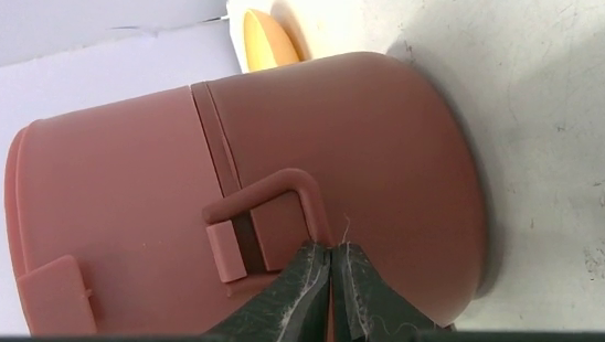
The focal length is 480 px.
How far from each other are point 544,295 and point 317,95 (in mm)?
113

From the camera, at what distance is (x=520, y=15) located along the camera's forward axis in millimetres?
146

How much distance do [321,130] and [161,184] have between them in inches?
2.26

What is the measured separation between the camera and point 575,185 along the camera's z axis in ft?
0.46

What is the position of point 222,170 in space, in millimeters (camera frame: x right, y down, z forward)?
(-26, 0, 161)

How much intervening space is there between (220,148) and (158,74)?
2.439 ft

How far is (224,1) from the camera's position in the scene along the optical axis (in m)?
0.84

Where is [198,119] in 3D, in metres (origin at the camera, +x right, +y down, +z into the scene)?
(-0.036, -0.018, 0.173)

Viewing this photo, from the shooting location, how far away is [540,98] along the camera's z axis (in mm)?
146

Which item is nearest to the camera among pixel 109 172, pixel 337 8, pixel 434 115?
pixel 109 172

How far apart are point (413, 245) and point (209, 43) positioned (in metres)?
0.79

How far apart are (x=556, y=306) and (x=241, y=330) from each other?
13.5 cm

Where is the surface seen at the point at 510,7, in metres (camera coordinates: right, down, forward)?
(0.066, -0.052, 0.149)

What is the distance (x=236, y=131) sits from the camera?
169mm

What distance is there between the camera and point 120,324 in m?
0.15

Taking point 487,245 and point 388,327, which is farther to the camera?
point 487,245

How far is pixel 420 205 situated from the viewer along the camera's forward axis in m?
0.17

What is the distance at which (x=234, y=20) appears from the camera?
0.79 metres

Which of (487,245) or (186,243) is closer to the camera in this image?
(186,243)

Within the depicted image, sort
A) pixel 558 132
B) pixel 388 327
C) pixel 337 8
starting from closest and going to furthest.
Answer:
pixel 388 327 → pixel 558 132 → pixel 337 8

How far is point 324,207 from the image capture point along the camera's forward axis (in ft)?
0.49

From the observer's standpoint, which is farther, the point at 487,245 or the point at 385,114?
the point at 487,245

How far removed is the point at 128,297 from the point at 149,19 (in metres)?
0.75
